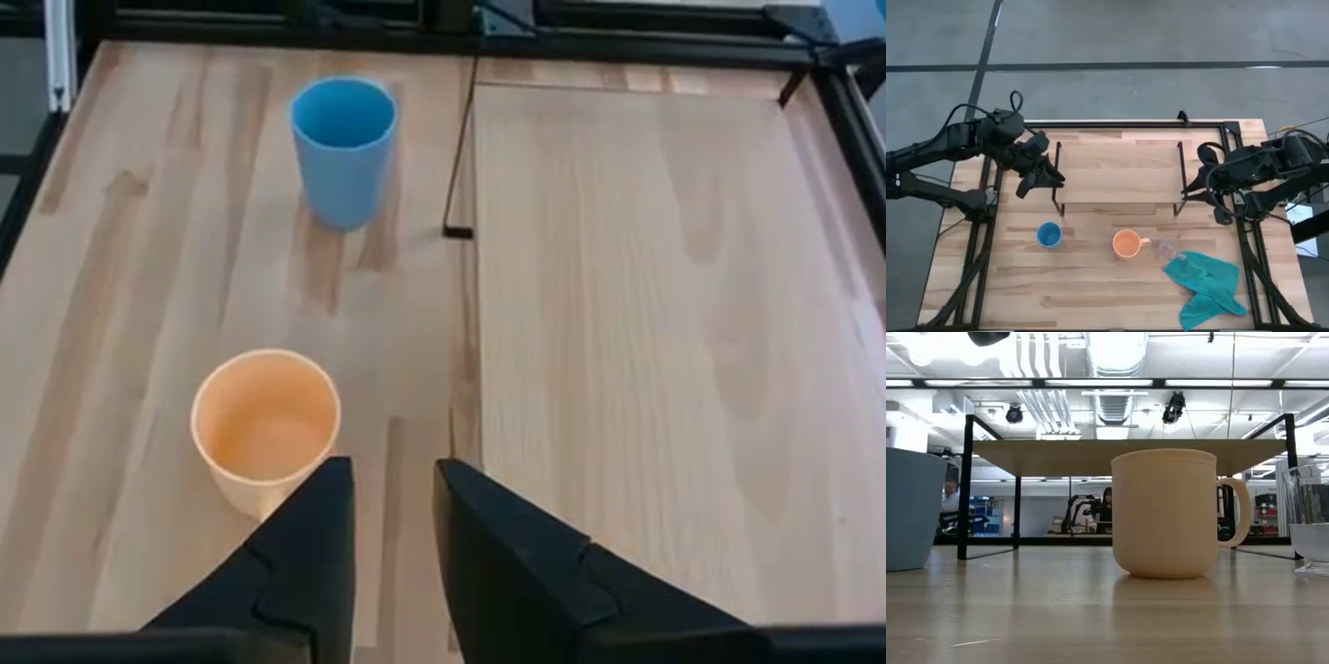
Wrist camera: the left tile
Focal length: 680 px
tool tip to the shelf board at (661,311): 291 millimetres.
